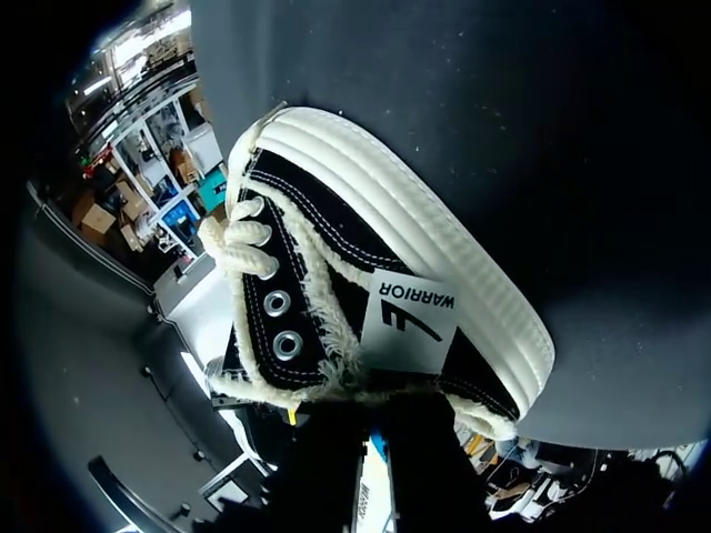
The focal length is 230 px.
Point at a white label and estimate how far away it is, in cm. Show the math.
Location: (411, 313)
Edge pixels: (402, 371), (417, 278)
Size in pixels = sqrt((417 - 402)^2 + (371 - 278)^2) = 94 px
Actual size ≈ 3.4 cm
Depth = focal length * actual size / size in pixels = 230 * 3.4 / 94 = 8.3 cm
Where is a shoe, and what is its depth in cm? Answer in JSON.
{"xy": [327, 210], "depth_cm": 9.2}
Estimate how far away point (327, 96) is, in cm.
9.2
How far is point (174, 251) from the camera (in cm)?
250.4
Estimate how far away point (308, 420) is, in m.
0.07
